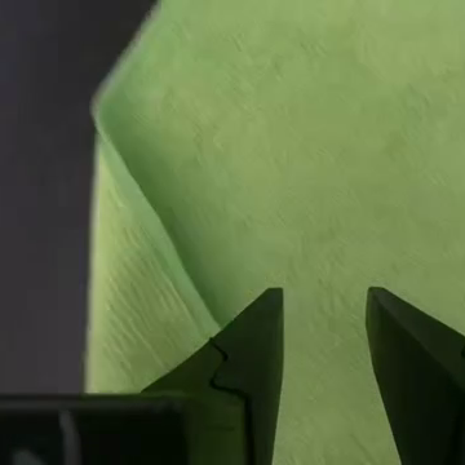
how far forward must the claw go to be level with the green cloth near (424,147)
=> 3.6 cm
Would the gripper have to move left or right to meet the green cloth?
=> right
